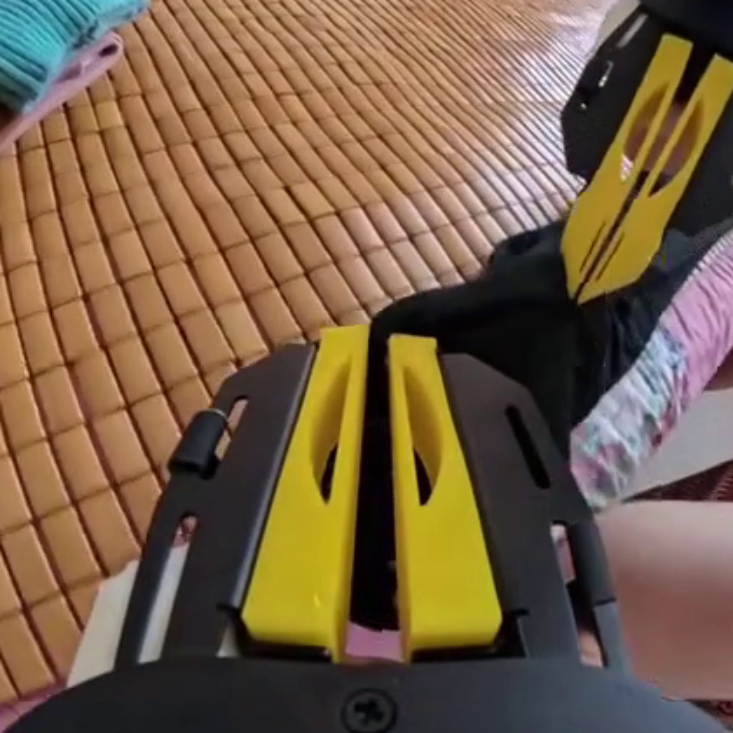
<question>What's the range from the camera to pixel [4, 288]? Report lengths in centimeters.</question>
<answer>The camera is 28.5 cm from pixel [4, 288].</answer>
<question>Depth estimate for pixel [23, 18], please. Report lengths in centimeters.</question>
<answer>The camera is 25.4 cm from pixel [23, 18].</answer>
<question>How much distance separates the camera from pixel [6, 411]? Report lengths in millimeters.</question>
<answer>It's roughly 254 mm from the lens.</answer>
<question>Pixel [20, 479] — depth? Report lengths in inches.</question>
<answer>Estimated at 9.5 in.</answer>
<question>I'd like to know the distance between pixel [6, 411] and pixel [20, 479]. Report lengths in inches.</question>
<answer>Best guess: 1.7 in.</answer>
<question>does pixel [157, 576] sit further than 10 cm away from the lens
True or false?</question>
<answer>False</answer>
